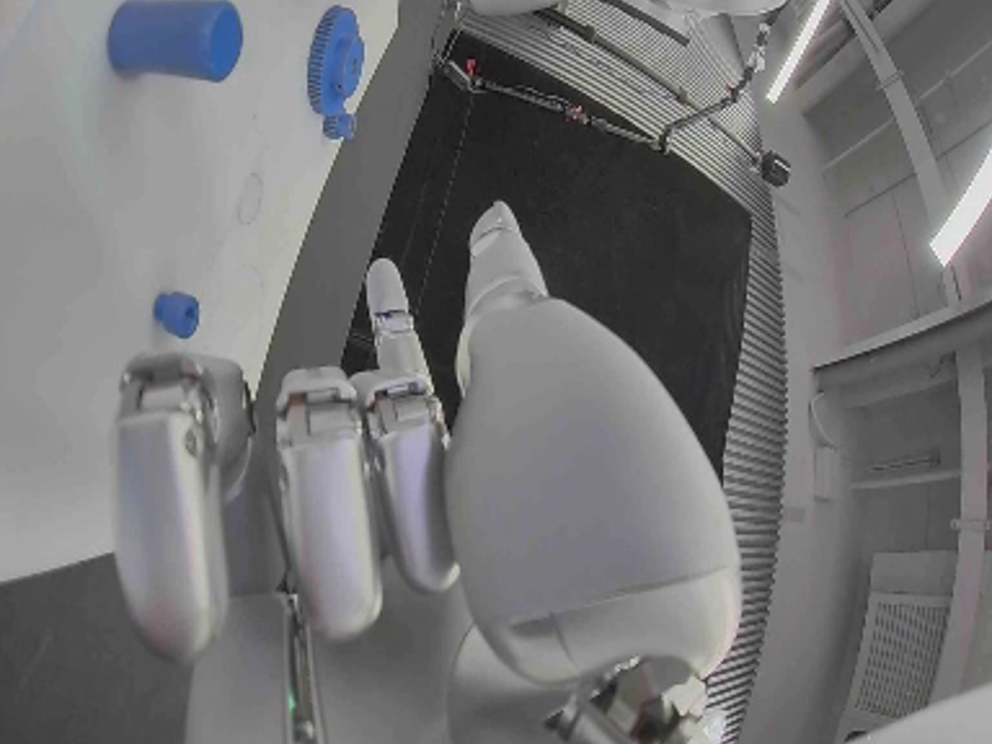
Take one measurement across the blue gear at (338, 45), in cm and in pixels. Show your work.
True span ≈ 5.9 cm
Endpoints: (325, 114), (346, 8)
Apparent span = √((346 − 325)² + (114 − 8)²) = 108 px
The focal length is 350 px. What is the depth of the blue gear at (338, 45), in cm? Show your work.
Depth = focal length × true span ÷ apparent span = 350 × 5.9 ÷ 108 = 19.1 cm
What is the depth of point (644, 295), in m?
1.058
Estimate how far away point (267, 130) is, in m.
0.155
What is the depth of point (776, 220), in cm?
148.2
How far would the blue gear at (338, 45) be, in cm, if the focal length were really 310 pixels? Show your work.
Depth = focal length × true span ÷ apparent span = 310 × 5.9 ÷ 108 = 16.9 cm
